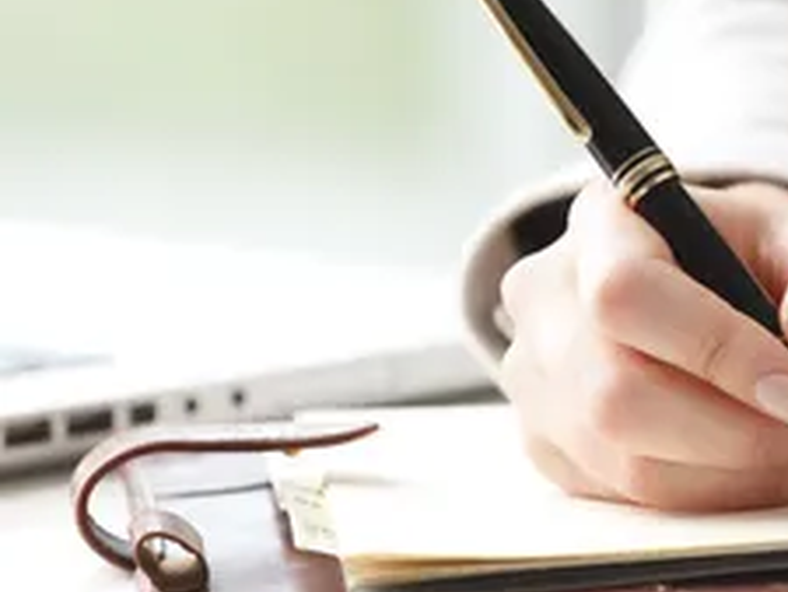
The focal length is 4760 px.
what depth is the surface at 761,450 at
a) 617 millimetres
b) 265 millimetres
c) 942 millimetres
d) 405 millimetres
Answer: c
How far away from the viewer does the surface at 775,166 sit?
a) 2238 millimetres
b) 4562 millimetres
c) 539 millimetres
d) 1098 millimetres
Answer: d
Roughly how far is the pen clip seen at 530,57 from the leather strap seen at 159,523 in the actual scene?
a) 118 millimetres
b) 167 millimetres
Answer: a
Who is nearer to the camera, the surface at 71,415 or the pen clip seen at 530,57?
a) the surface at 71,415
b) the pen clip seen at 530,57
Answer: b
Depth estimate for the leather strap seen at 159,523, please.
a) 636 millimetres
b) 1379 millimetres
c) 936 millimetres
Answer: c
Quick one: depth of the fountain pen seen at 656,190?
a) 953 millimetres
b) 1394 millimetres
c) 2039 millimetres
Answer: a
